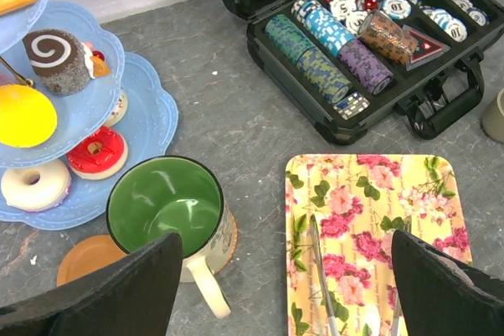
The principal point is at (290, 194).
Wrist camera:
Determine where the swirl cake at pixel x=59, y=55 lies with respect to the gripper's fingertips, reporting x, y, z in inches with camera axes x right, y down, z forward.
-8.7, -6.0, 7.7
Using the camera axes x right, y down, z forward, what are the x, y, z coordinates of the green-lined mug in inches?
-5.4, 0.2, 15.8
